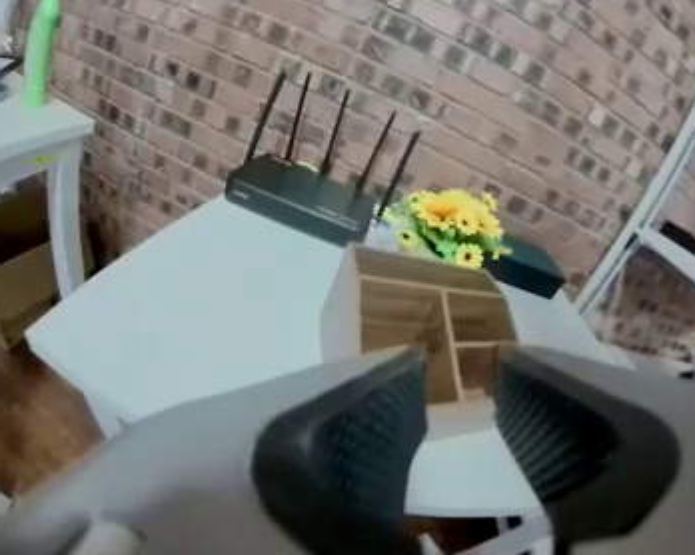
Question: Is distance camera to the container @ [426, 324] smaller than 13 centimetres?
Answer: No.

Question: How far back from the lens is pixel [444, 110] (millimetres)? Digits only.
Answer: 561

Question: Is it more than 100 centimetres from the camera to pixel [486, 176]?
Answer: No.

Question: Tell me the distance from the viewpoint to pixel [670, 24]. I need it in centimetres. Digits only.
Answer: 27.9

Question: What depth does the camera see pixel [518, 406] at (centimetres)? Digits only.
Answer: 9.6

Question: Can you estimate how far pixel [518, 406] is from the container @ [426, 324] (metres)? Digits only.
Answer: 0.228

